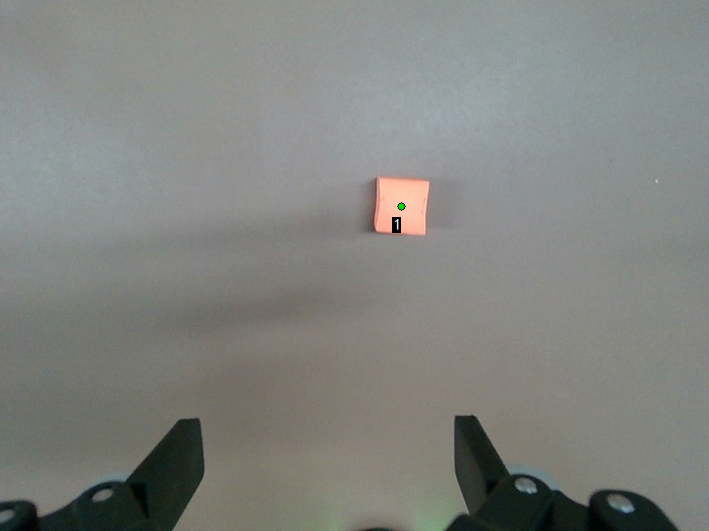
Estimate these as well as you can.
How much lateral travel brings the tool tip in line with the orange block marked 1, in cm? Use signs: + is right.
6.8
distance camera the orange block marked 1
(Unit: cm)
52.0
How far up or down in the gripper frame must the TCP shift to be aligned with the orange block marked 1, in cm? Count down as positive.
-9.2
